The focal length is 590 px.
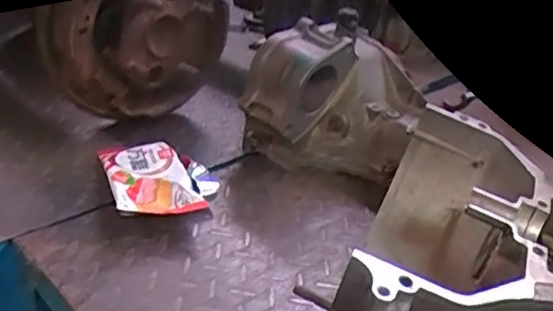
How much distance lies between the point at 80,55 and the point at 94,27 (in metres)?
0.037

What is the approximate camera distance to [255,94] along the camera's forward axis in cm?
73.4

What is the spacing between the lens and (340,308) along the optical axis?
0.469 meters

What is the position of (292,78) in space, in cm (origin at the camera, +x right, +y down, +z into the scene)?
(1.8, -8.8, 68.5)

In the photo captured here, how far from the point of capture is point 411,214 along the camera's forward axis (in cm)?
62.6

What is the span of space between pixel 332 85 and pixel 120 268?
1.119 ft

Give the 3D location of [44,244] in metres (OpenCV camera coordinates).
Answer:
(-0.219, 0.084, 0.561)

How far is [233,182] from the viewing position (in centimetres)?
69.6

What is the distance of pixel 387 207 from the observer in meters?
0.629

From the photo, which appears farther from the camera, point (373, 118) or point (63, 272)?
point (373, 118)

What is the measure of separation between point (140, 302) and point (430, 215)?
0.308m

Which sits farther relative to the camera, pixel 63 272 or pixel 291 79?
pixel 291 79

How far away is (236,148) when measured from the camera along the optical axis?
77.8 centimetres

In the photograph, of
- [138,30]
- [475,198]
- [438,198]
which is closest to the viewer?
[475,198]

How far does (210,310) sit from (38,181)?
256 millimetres

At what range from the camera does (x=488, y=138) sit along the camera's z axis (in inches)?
23.86

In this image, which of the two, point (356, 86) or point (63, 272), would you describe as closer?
point (63, 272)

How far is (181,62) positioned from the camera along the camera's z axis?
77.4 cm

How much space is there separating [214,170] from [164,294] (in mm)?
217

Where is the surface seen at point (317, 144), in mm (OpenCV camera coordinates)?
(52, -14, 749)

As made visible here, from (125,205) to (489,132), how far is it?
14.67 inches

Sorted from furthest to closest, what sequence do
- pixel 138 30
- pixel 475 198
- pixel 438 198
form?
1. pixel 138 30
2. pixel 438 198
3. pixel 475 198

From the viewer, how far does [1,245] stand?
0.550 m
